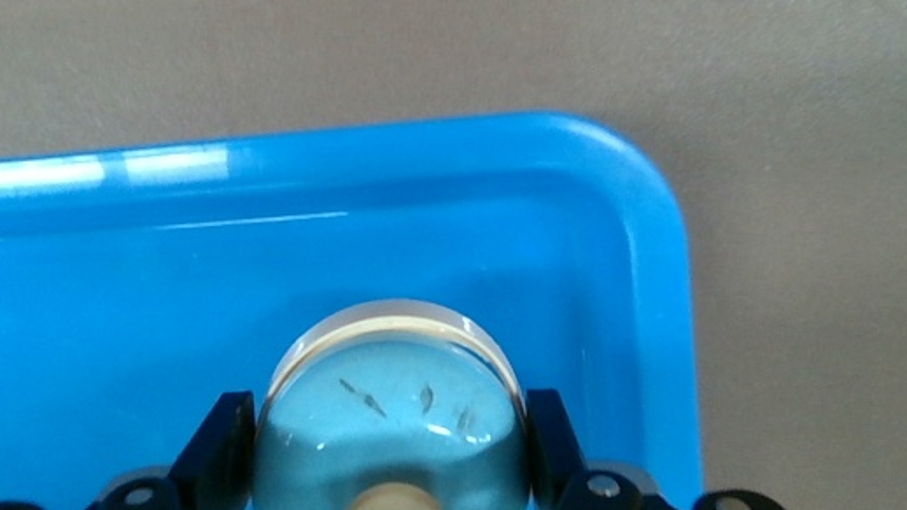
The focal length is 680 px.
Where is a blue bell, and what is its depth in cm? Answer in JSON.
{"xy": [391, 440], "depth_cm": 12.7}
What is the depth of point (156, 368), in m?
0.207
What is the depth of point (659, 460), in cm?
16.8
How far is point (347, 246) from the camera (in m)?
0.200
